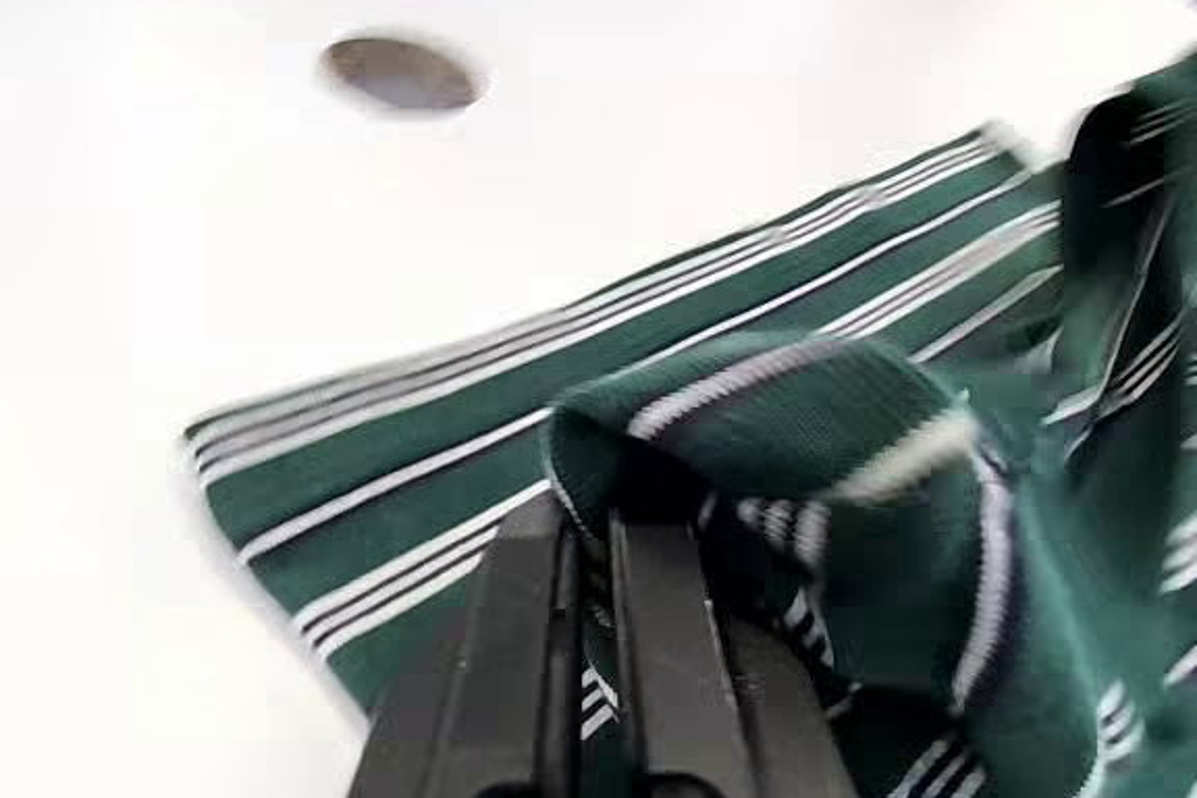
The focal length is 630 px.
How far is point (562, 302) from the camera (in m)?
0.191
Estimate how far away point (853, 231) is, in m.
0.243
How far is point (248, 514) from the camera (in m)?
0.136
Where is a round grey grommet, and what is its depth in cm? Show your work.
Location: (404, 71)
Edge pixels: (320, 65), (479, 81)
Size in pixels = sqrt((479 - 320)^2 + (81 - 65)^2) = 160 px
True size ≈ 6.0 cm
Distance from the camera = focal length * true size / size in pixels = 630 * 6.0 / 160 = 23.6 cm
